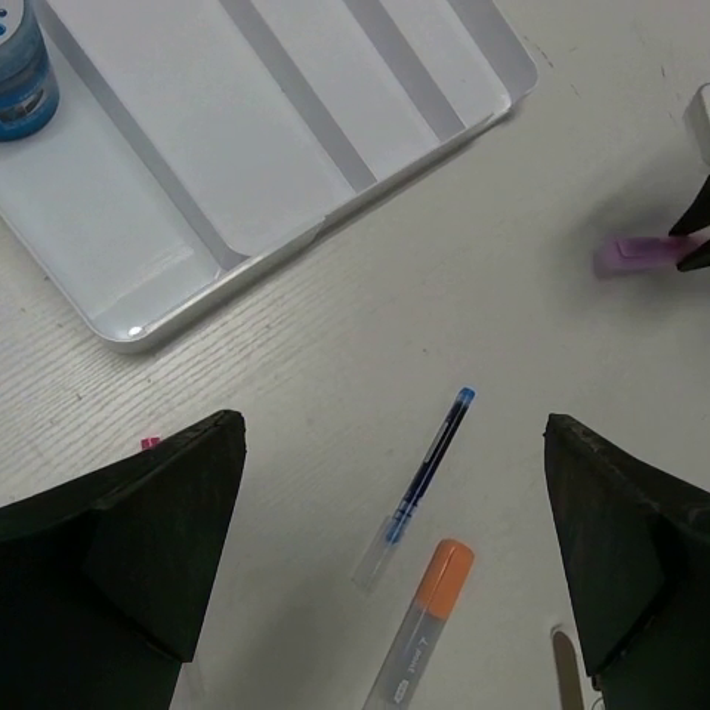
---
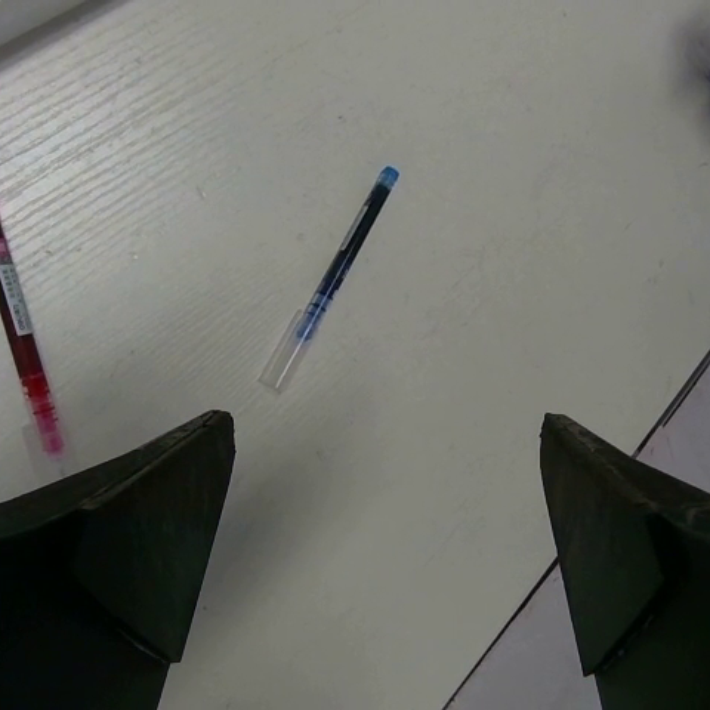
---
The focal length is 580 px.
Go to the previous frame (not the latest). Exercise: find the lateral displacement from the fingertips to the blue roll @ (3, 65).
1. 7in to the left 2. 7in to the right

1. 7in to the left

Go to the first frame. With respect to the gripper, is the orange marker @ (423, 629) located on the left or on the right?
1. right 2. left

1. right

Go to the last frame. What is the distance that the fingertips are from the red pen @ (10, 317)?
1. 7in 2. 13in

1. 7in

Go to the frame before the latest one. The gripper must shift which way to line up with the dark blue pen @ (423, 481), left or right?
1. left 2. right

2. right

